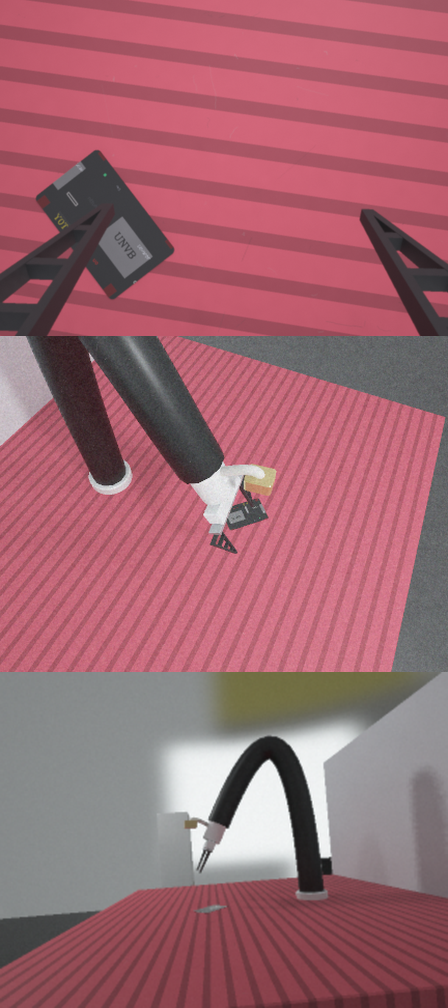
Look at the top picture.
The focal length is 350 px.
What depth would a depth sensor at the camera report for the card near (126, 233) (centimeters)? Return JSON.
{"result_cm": 23.1}
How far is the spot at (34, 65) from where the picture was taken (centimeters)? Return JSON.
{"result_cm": 23.6}
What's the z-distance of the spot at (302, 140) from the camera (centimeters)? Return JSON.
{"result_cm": 23.0}
